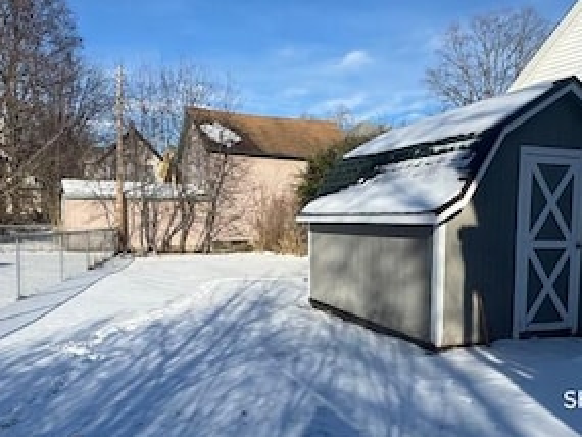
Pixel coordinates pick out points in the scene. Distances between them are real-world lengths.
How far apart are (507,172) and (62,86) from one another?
29.1 metres

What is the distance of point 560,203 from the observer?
7.09 meters

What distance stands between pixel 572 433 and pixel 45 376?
15.7ft

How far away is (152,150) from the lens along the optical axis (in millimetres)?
26206

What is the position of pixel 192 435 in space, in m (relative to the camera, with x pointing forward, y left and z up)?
(3.85, 0.73, -1.64)

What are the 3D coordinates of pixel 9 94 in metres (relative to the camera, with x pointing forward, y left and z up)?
(28.93, 14.92, 6.36)

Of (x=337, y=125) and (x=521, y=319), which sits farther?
(x=337, y=125)

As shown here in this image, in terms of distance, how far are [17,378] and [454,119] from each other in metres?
6.79

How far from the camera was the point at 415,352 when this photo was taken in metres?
6.38

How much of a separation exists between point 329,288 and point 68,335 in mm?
4270

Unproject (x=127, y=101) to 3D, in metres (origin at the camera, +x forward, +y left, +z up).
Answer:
(26.23, 7.86, 5.48)

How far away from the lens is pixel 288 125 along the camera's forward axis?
109 feet

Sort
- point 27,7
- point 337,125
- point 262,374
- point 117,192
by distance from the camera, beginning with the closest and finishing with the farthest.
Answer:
point 262,374, point 117,192, point 27,7, point 337,125

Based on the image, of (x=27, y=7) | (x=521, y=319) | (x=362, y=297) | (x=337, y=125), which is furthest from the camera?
(x=337, y=125)

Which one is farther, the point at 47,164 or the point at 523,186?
the point at 47,164

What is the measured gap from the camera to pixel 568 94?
7.08 metres

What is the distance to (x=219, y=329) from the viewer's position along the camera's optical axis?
7.51 m

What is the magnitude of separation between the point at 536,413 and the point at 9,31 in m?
31.3

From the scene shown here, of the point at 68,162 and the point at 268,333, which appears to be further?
the point at 68,162

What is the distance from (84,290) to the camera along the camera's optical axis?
11.7 m

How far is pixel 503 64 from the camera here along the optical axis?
2895 cm

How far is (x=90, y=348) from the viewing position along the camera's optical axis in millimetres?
6384

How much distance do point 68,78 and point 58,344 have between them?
27.5 meters
